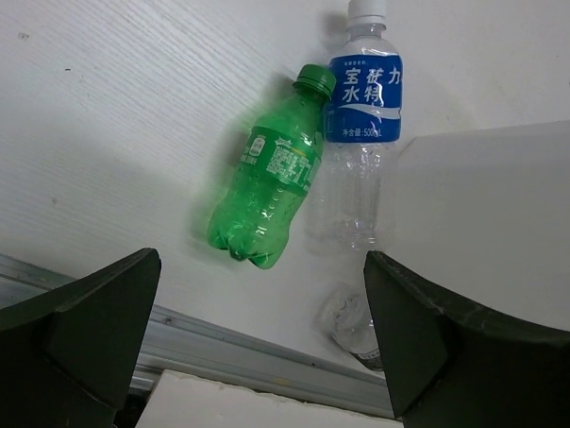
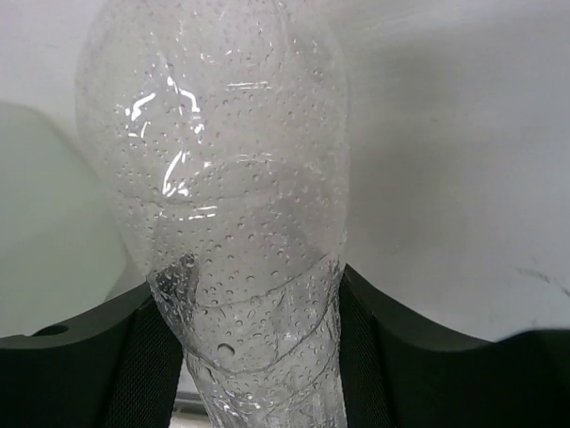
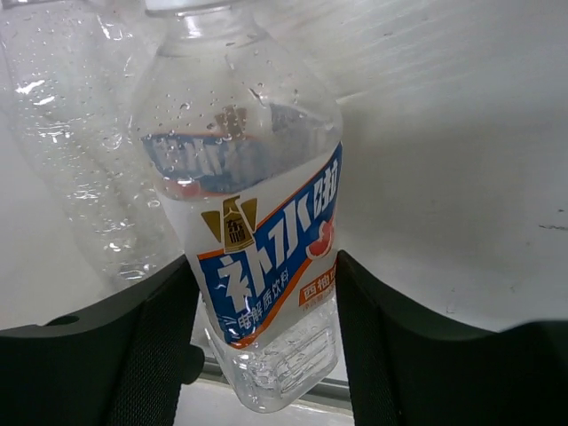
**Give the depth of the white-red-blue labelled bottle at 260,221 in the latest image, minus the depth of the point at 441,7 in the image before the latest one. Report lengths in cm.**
-3.7 cm

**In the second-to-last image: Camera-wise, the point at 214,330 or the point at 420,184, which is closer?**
the point at 214,330

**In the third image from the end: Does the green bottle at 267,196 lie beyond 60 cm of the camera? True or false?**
false

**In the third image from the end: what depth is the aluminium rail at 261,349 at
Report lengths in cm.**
roughly 36.1 cm

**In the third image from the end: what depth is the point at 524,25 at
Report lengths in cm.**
roughly 45.2 cm

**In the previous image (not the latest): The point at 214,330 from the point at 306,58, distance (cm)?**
roughly 11.5 cm

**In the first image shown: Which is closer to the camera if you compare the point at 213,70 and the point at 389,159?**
the point at 213,70

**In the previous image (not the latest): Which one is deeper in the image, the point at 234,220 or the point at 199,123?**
the point at 199,123

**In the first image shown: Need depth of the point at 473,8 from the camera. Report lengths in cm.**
roughly 40.5 cm

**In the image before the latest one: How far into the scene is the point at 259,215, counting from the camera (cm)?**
roughly 12.0 cm

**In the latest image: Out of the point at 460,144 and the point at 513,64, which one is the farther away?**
the point at 460,144

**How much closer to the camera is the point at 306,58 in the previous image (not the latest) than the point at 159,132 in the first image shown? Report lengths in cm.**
11.6 cm

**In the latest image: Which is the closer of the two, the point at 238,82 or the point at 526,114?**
the point at 526,114

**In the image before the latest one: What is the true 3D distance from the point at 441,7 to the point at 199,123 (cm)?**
roughly 10.3 cm

